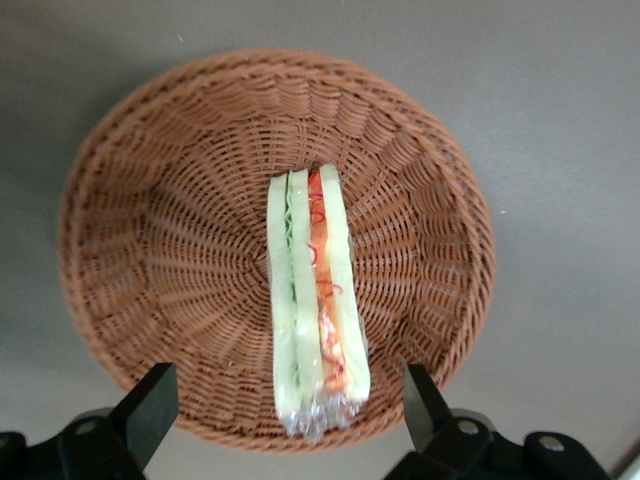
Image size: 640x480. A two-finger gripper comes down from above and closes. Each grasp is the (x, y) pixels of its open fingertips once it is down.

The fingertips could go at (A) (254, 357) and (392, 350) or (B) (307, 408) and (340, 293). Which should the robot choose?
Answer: A

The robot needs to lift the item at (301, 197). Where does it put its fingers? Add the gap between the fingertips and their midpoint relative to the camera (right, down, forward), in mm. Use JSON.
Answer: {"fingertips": [[251, 345], [389, 323]], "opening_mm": 80, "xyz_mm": [-2, 51, 221]}

